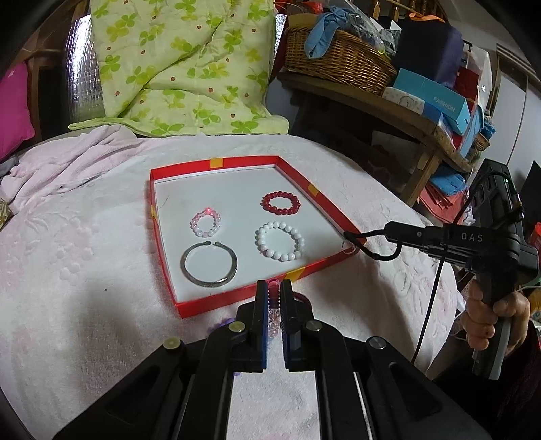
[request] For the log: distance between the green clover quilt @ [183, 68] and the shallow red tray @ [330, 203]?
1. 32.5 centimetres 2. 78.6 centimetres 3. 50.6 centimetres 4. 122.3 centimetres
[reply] 2
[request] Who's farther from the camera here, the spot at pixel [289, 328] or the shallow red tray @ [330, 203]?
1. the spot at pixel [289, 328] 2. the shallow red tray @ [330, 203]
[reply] 2
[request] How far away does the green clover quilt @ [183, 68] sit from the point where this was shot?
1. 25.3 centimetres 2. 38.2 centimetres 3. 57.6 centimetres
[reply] 3
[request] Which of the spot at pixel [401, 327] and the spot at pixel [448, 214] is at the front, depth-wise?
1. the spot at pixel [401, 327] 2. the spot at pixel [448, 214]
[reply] 1
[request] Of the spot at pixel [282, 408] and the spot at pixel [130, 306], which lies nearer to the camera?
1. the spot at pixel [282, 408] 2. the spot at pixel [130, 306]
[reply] 1
